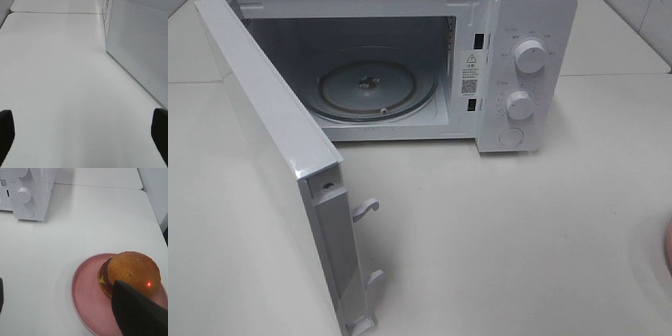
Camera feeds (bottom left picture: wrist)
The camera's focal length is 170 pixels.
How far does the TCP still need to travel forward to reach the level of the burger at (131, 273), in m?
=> ~0.177 m
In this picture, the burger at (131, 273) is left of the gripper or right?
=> right
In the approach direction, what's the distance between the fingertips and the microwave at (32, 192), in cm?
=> ~38.8 cm
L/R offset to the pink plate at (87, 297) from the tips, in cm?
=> 6.5 cm right
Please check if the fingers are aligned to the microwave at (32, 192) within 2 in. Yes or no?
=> no
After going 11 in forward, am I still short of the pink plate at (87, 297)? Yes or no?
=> no
